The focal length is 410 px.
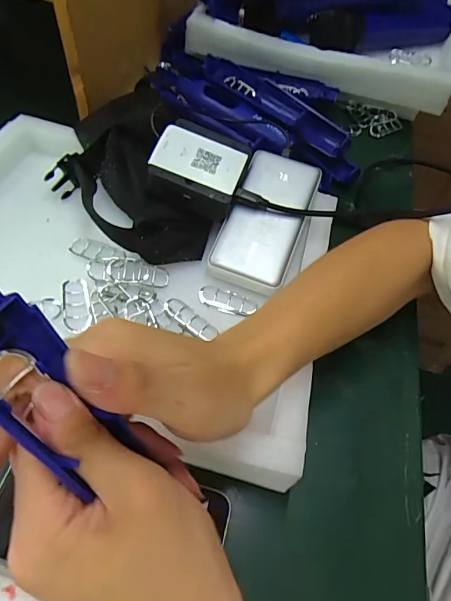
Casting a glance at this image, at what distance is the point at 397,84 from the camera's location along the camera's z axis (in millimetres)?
526

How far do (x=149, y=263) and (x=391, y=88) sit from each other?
0.402 m

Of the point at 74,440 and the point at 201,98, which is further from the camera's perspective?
the point at 201,98

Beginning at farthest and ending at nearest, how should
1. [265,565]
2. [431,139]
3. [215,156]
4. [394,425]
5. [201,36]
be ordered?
1. [431,139]
2. [201,36]
3. [215,156]
4. [394,425]
5. [265,565]

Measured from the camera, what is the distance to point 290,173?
0.405 meters

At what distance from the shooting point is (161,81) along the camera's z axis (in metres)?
0.562

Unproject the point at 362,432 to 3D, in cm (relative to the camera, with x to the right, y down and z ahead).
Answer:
(11.1, 10.7, 33.6)

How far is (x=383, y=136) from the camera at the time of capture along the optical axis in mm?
574

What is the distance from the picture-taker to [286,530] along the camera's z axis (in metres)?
0.299

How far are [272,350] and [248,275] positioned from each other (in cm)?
12.6

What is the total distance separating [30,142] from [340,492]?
17.94 inches

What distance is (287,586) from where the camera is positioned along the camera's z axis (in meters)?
0.281

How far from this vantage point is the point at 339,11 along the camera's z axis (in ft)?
1.736

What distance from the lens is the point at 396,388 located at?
0.359 m

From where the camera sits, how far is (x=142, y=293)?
1.177 feet

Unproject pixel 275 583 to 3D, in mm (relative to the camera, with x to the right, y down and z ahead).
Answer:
(34, 192, 281)

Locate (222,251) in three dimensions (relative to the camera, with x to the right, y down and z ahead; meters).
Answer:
(-0.003, -0.044, 0.374)

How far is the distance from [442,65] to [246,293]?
42.1cm

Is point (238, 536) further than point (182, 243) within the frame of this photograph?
No

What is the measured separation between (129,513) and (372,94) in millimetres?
571

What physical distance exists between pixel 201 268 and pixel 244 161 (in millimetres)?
108

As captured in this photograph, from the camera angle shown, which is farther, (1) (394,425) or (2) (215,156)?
(2) (215,156)

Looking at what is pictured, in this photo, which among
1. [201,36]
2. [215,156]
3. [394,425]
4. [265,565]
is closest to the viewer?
[265,565]
